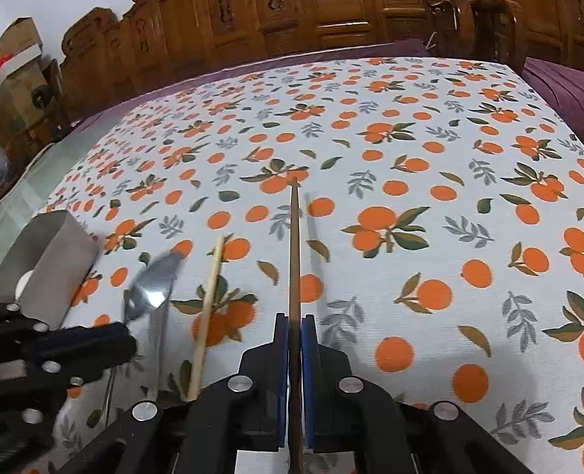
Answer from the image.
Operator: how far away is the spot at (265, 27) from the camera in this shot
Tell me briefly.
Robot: I'd say 40.3 inches.
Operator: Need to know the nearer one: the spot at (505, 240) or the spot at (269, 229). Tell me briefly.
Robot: That would be the spot at (505, 240).
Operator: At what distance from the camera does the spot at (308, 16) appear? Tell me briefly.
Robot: Maybe 37.6 inches.
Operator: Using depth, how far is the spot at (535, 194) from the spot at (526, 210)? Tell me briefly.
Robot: roughly 1.1 inches
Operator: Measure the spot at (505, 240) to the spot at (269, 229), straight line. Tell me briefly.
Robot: Around 6.9 inches, point to point.
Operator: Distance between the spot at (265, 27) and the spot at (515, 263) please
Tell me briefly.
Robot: approx 49.3 inches
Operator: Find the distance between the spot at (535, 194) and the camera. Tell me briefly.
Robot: 7.6 inches from the camera.
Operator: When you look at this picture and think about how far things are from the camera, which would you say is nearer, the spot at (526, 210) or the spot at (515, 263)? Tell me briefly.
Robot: The closer one is the spot at (515, 263).
